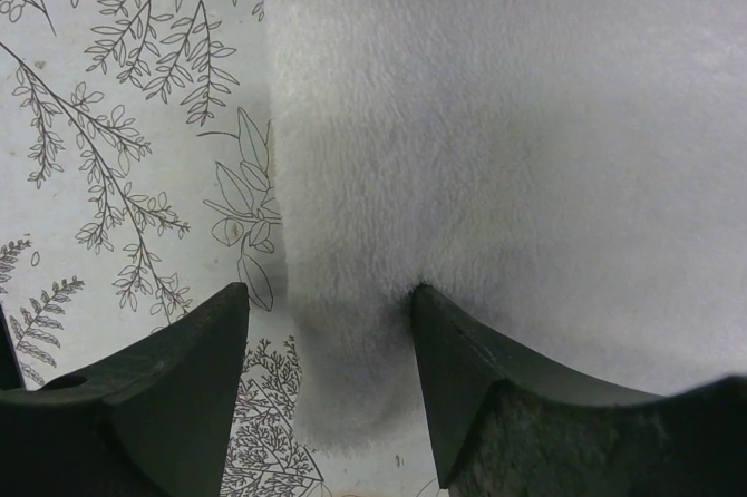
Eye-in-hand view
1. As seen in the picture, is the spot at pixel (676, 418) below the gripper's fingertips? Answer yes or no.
yes
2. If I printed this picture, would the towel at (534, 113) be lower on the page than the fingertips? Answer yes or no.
no
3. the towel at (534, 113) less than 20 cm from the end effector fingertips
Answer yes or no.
yes
